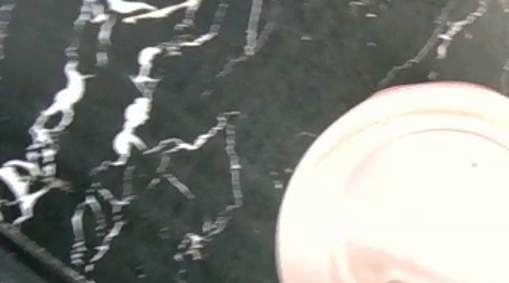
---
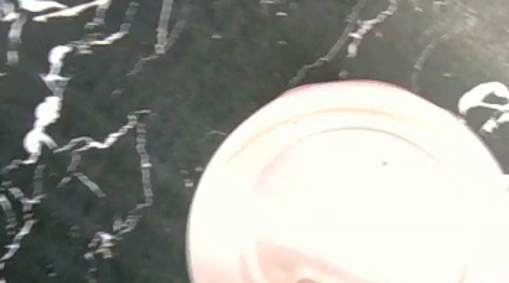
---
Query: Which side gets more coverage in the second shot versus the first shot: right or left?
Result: right
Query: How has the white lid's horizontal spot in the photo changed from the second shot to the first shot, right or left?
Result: right
